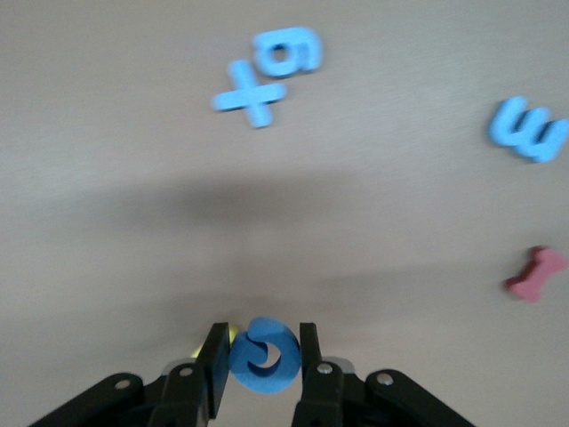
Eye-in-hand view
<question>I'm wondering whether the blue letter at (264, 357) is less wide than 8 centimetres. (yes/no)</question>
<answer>Yes.</answer>
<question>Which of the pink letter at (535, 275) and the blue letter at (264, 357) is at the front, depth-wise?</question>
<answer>The blue letter.</answer>
